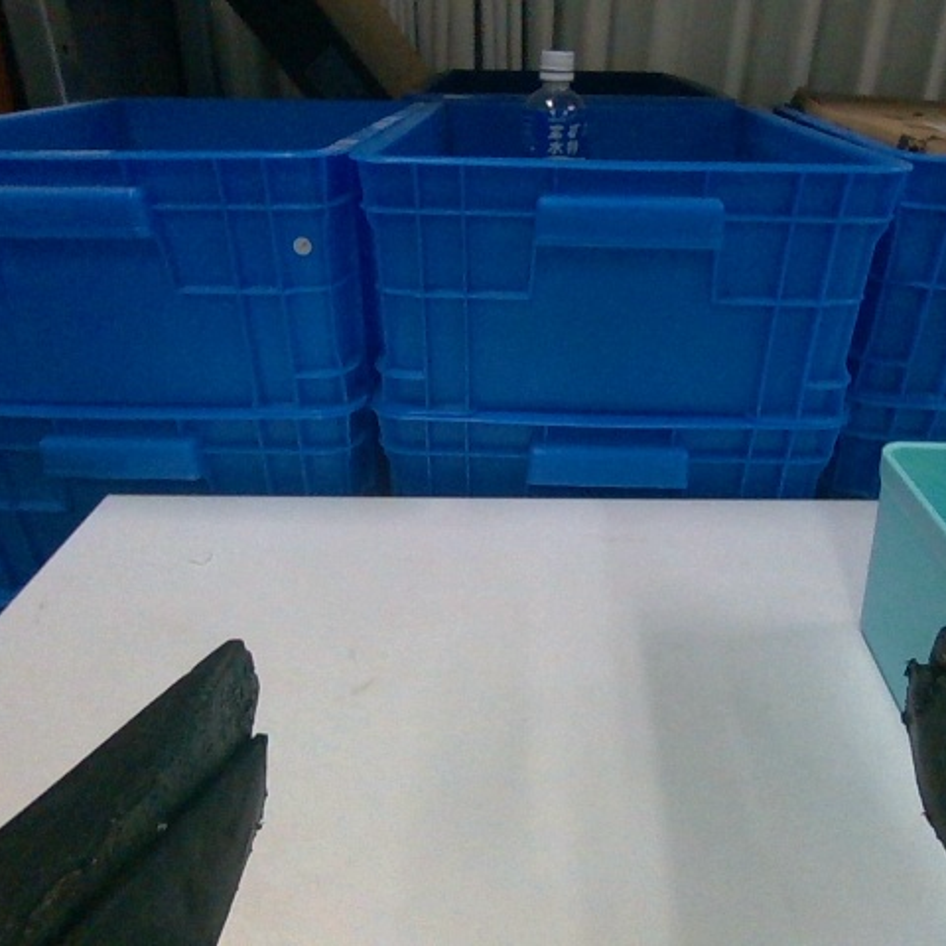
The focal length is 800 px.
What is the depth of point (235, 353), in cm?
49.9
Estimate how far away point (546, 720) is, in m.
0.367
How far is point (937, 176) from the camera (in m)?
0.480
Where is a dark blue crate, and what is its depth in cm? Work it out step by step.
Pixel: (676, 270)
Endpoints: (377, 252), (870, 260)
Apparent size = √((870 − 377)² + (260 − 252)²) = 493 px
Real size ≈ 29.3 cm
Distance = focal length × real size ÷ apparent size = 800 × 29.3 ÷ 493 = 47.5 cm
